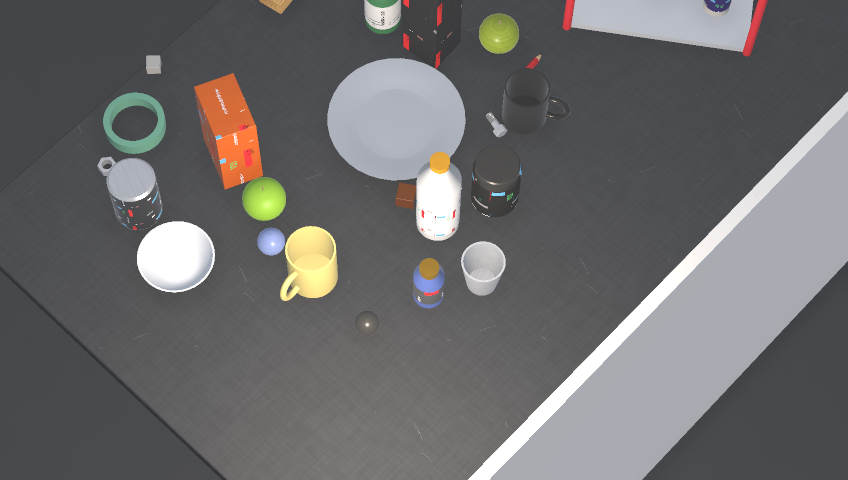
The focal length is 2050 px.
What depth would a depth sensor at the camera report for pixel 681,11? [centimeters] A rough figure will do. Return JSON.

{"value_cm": 334}

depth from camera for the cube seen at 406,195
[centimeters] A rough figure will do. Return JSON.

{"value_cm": 318}

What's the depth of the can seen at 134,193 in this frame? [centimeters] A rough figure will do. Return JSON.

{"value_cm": 308}

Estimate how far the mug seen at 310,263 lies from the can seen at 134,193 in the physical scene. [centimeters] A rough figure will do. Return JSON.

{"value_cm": 29}

